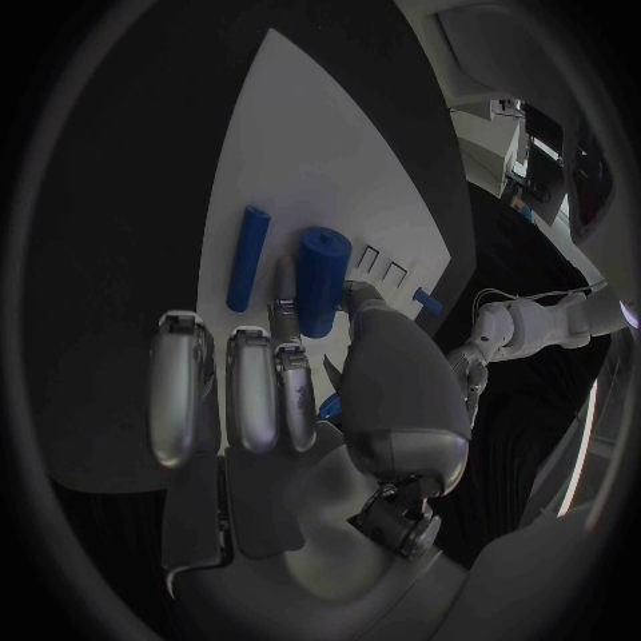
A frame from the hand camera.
- estimated depth of the thin blue rod near (247, 255): 88 mm
- the thick blue cylinder near (321, 277) distance from viewpoint: 104 mm
- camera range gap point (395, 172) over point (329, 142): 38 mm
- point (303, 275) camera depth: 108 mm
- point (194, 225) observed depth: 77 mm
- point (472, 243) depth value: 359 mm
- point (263, 234) camera range: 87 mm
